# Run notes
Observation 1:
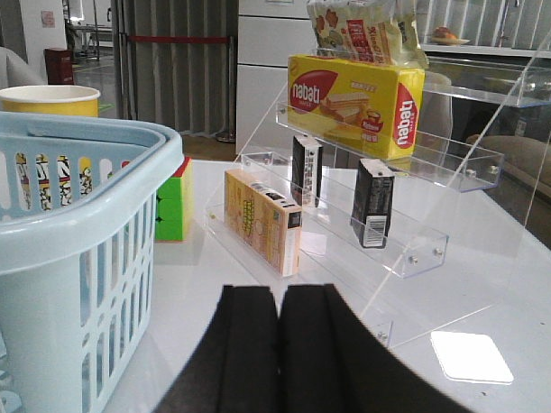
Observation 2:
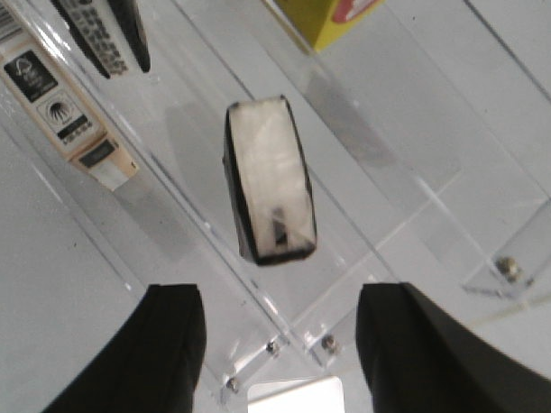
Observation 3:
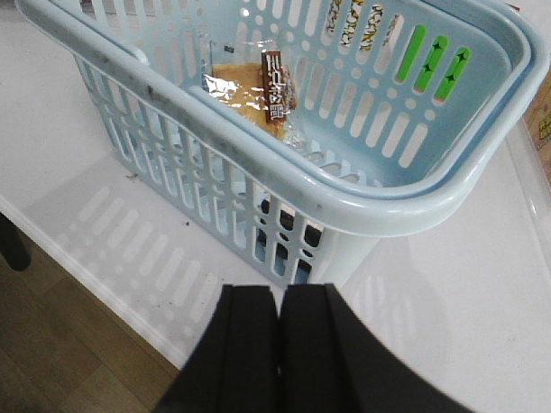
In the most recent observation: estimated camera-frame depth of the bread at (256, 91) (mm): 407
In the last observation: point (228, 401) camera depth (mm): 72
